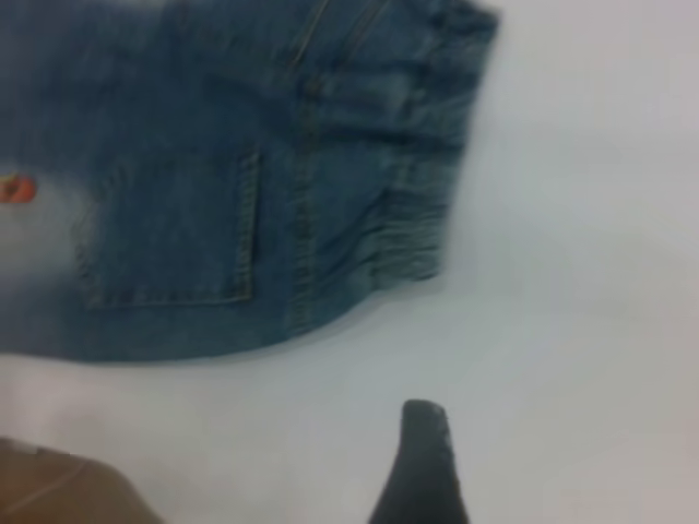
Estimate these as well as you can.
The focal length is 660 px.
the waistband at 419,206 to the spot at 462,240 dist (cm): 3.5
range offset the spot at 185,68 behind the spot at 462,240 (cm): 8.9
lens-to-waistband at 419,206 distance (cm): 42.4
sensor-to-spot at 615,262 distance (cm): 39.4
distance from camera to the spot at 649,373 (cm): 36.6
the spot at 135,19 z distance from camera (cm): 53.3
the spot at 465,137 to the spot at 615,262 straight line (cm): 12.5
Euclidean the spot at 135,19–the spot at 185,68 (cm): 7.0
